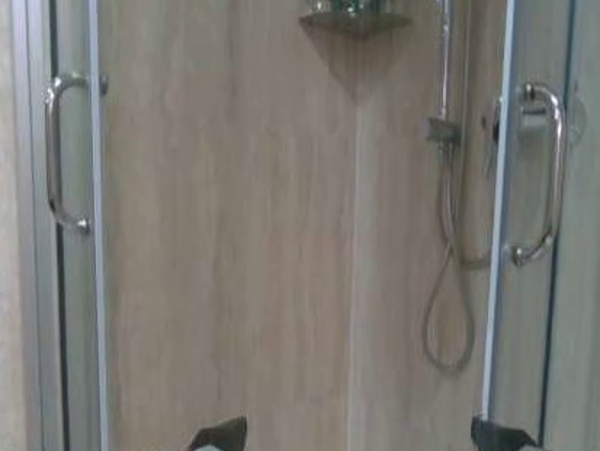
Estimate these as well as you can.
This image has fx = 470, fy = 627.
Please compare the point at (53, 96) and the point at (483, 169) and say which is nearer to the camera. the point at (53, 96)
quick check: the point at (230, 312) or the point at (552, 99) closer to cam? the point at (552, 99)
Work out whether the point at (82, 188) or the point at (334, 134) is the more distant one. the point at (334, 134)
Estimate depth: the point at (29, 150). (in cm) roughly 96.6 cm
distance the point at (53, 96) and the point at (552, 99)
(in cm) roughly 59.7 cm
